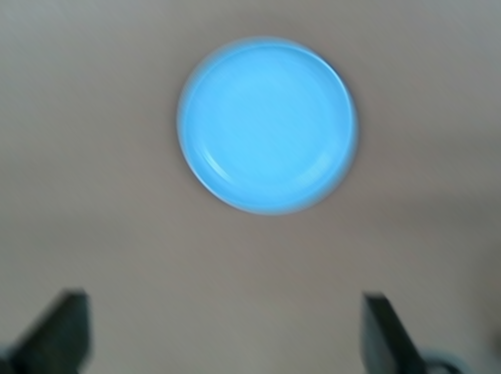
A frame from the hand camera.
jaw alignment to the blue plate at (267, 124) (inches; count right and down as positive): (0.8, -1.2)
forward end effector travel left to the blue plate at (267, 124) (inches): 15.1
